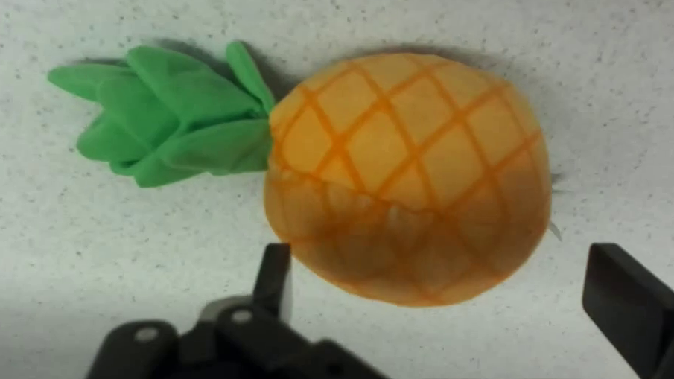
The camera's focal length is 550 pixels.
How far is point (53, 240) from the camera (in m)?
0.263
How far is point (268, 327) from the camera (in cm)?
11.2
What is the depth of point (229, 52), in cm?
19.6
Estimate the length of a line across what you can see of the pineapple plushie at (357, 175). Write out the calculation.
Real span ≈ 15.9 cm
Edges: (97, 159), (549, 188)
Span in pixels = sqrt((549 - 97)^2 + (188 - 159)^2) = 453 px
